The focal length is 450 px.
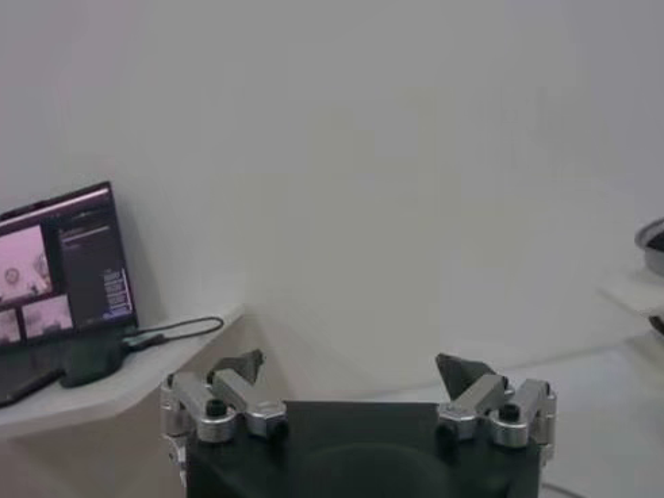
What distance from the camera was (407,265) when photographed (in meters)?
0.725

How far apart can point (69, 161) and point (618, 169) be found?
0.904 metres

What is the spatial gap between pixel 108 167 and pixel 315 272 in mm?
408

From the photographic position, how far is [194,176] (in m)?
0.758

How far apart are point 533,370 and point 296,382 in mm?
385

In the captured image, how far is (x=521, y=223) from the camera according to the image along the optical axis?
69.5 centimetres

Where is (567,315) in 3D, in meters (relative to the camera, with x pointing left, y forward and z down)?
(-0.372, 0.702, 0.106)

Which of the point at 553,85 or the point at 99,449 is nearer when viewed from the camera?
the point at 553,85

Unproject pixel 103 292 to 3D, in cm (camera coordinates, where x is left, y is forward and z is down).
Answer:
(38.3, 74.2, 7.4)

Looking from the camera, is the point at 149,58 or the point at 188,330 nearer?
the point at 188,330

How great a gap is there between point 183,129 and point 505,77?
1.711ft

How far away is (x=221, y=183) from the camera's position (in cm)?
75.3

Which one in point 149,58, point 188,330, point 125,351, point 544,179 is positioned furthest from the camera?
point 149,58

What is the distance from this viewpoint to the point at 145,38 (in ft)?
2.454

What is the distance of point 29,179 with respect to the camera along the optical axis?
2.632ft

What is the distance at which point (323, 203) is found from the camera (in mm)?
733

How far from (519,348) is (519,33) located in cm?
48.4

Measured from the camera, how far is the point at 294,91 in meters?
0.722

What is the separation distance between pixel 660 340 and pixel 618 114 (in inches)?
16.62

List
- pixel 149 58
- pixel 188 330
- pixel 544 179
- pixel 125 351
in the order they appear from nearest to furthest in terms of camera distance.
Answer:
pixel 125 351 < pixel 188 330 < pixel 544 179 < pixel 149 58

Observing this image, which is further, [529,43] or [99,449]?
[99,449]

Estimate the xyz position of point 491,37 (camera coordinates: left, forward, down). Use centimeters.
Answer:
(-24.0, 67.2, -31.7)

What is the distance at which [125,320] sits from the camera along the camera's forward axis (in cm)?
73.1
